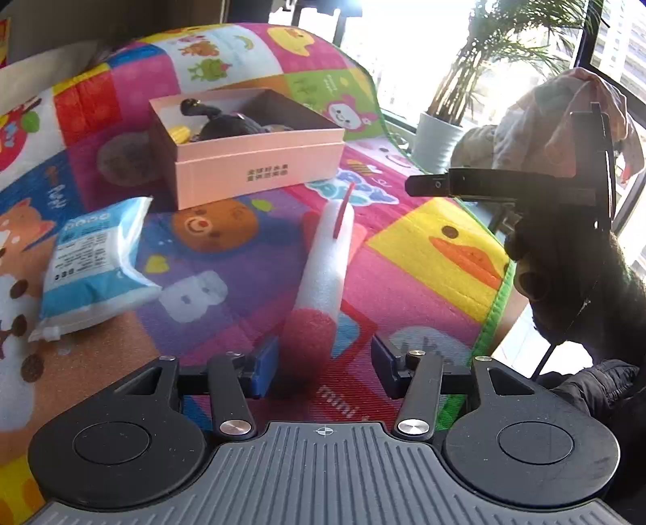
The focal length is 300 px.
distance camera the spot located at (x=226, y=127)
Report lengths in m. No need to be exact.
Answer:
0.27 meters
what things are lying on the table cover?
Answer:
an open box with items inside, a plastic packet, and a white and red object
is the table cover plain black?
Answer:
no, it's multicoloured with cartoon animals
Taking depth into account, what's the distance between the spot located at (x=226, y=127) and the spot located at (x=323, y=267) in m? No need to be exact.
Answer:
0.19 meters
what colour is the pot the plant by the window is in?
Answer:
white
From where this photo was taken, how far away is the pink cardboard box located at (x=259, y=170) in m? No need to be exact.
Answer:
0.29 meters
i need the depth for the spot located at (x=323, y=267)
Report lengths in m. No need to be exact.
Answer:
0.20 meters
